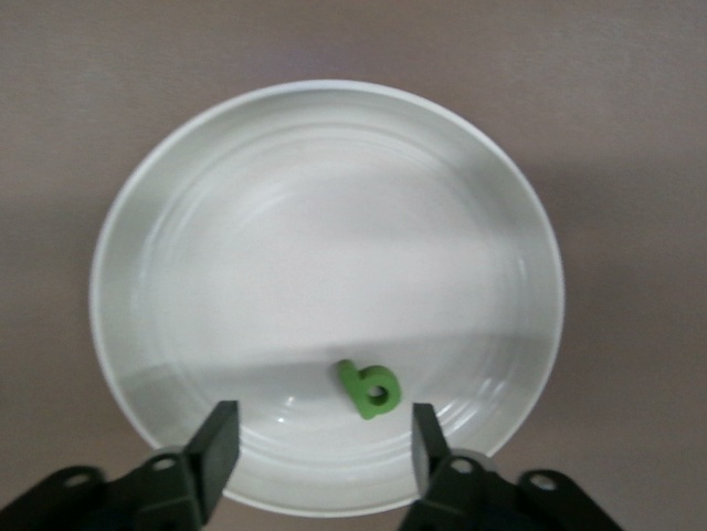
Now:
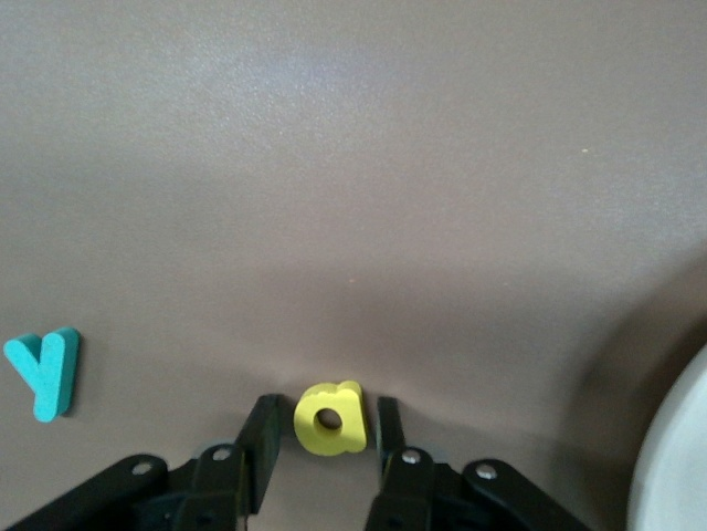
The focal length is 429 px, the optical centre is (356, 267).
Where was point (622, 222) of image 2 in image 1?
[50, 192]
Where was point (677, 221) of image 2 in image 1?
[87, 177]
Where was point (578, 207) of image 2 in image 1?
[13, 193]
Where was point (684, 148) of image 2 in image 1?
[59, 122]
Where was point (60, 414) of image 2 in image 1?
out of view
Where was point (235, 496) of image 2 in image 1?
on the gripper
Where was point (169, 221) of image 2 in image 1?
out of view
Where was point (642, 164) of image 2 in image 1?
[37, 145]
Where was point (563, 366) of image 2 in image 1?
[74, 307]
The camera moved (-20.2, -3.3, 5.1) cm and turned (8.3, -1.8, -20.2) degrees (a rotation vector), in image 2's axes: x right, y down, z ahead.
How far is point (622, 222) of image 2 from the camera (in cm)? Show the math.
Same point in image 1: (50, 192)
Lens distortion: small
Corrected for the turn = (50, 192) rotated by (-8.3, 1.8, 20.2) degrees = (110, 161)
Shift in x = 110 - 622 = -512 px
Pixels from centre = 110 - 356 = -246 px
Depth = (focal length * move right - pixels from centre * move ahead) / shift = (429 * (-20.2) - (-246) * 5.1) / (-512) = (-8665.8 - (-1254.6)) / (-512) = -7411.2 / (-512) = 14.5 cm
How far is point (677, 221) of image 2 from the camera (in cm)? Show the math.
Same point in image 1: (87, 177)
Lens distortion: small
Corrected for the turn = (87, 177) rotated by (-8.3, 1.8, 20.2) degrees = (148, 160)
Shift in x = 148 - 677 = -529 px
Pixels from centre = 148 - 356 = -208 px
Depth = (focal length * move right - pixels from centre * move ahead) / shift = (429 * (-20.2) - (-208) * 5.1) / (-529) = (-8665.8 - (-1060.8)) / (-529) = -7605 / (-529) = 14.4 cm
